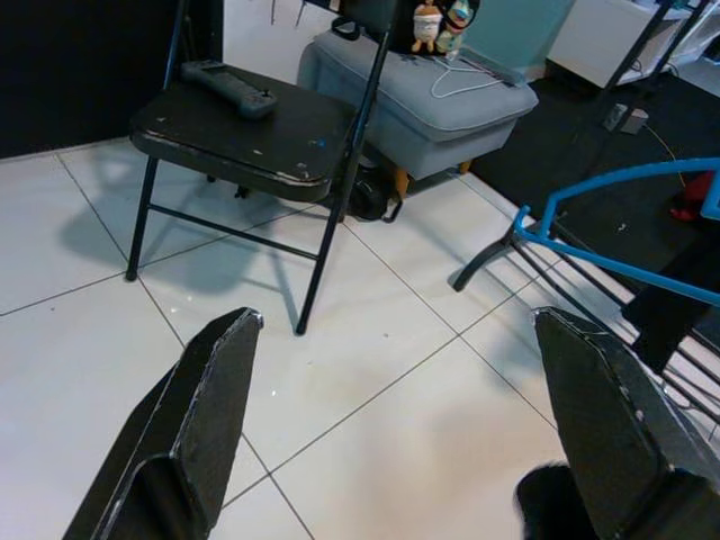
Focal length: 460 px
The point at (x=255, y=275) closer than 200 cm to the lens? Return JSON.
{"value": true}
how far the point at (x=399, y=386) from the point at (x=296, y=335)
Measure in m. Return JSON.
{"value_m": 0.254}
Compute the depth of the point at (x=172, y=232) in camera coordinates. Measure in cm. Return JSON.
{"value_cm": 113.0}
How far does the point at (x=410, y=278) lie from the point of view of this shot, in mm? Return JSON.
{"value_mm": 1233}
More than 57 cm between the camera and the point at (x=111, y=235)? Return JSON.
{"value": true}
